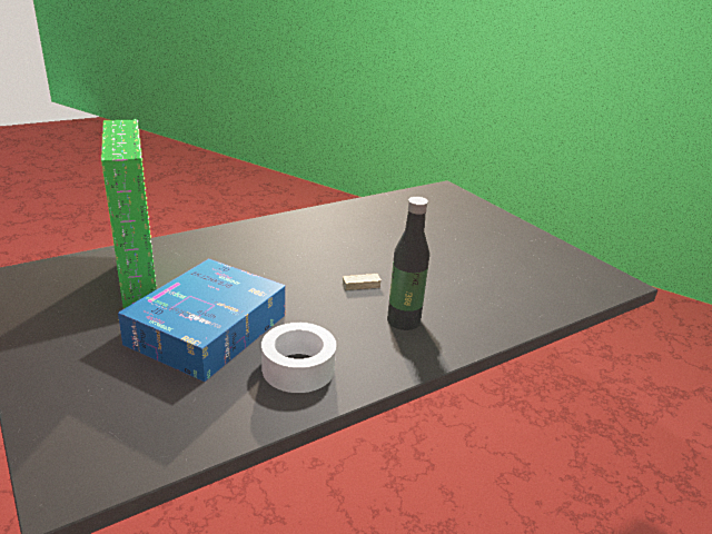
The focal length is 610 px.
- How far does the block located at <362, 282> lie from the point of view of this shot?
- 1.160 meters
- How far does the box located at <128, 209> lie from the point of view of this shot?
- 0.949 meters
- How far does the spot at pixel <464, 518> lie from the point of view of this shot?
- 1.776 meters
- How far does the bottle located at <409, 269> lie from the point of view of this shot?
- 0.998 meters
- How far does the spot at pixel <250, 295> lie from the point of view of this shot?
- 1.007 meters
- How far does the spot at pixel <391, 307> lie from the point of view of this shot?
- 1.054 meters
